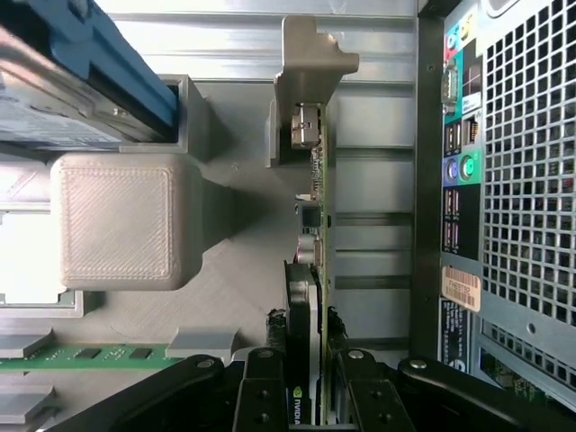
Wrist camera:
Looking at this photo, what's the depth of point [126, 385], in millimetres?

213mm

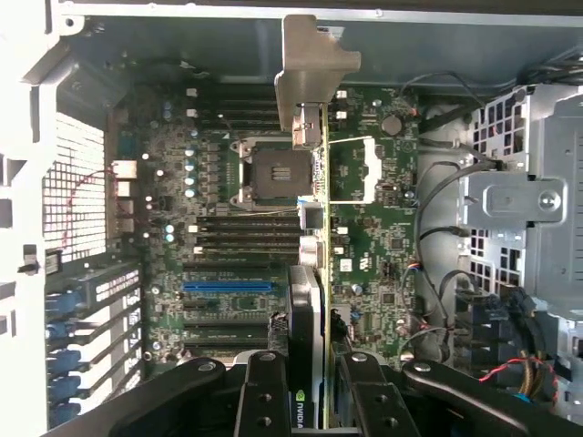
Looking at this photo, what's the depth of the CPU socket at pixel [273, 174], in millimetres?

369mm

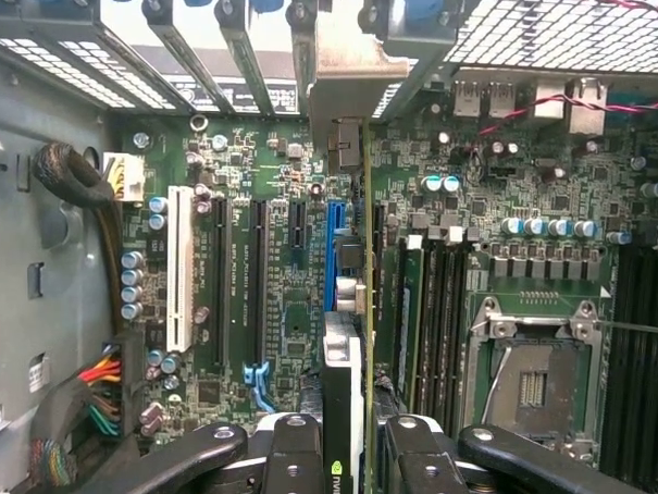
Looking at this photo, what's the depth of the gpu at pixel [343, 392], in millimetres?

120mm

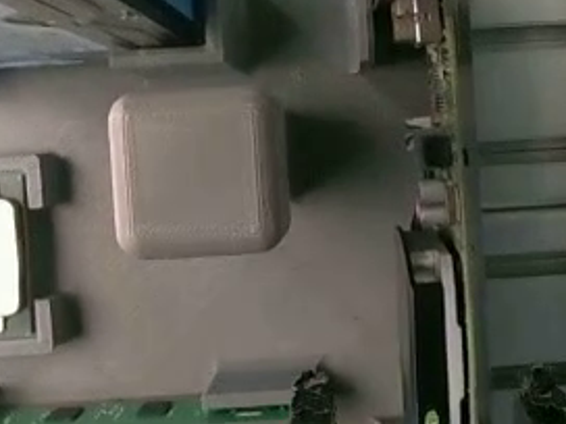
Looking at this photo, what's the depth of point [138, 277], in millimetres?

288mm

